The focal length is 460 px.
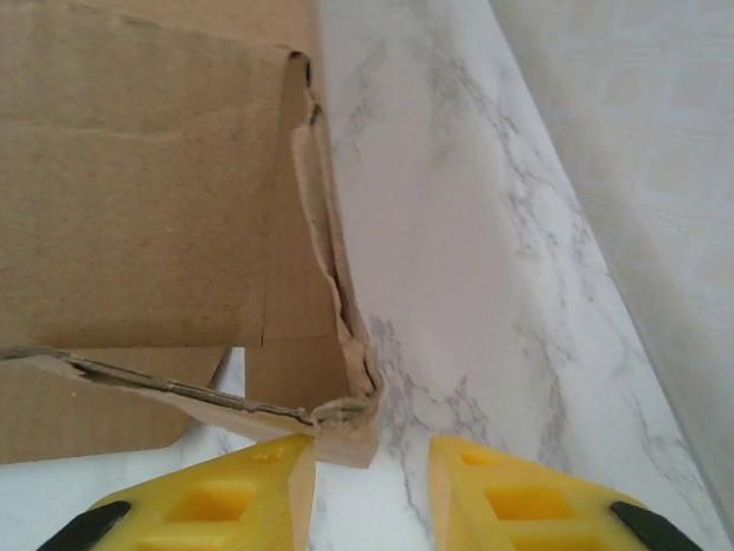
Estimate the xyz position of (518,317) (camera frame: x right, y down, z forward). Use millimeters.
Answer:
(86, 24, 261)

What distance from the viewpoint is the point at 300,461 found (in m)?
0.079

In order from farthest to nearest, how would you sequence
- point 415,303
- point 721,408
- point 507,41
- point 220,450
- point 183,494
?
point 507,41 > point 721,408 > point 415,303 > point 220,450 > point 183,494

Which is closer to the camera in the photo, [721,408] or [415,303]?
[415,303]

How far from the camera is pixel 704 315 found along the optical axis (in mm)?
267

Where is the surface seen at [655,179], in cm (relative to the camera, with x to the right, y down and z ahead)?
(17.8, -5.9, 28.2)

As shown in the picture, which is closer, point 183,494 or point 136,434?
point 183,494

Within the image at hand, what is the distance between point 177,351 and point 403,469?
0.363 feet

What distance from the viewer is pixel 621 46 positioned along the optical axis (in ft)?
0.952

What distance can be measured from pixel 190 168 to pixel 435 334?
5.55 inches

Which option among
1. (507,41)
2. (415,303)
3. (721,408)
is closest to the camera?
(415,303)

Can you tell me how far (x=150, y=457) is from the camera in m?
0.179

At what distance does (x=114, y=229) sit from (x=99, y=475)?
3.71 inches

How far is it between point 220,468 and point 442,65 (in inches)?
12.62

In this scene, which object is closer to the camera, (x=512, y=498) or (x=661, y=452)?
(x=512, y=498)

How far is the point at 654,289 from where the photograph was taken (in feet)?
0.953

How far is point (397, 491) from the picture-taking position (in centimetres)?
20.3

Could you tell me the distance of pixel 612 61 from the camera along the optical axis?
0.298 m

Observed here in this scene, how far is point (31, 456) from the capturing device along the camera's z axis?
16.2 cm

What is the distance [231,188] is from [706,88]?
0.842ft

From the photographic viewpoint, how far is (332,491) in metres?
0.195

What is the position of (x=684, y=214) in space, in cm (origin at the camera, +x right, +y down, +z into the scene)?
(18.7, -3.6, 27.0)

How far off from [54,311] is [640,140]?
328 mm
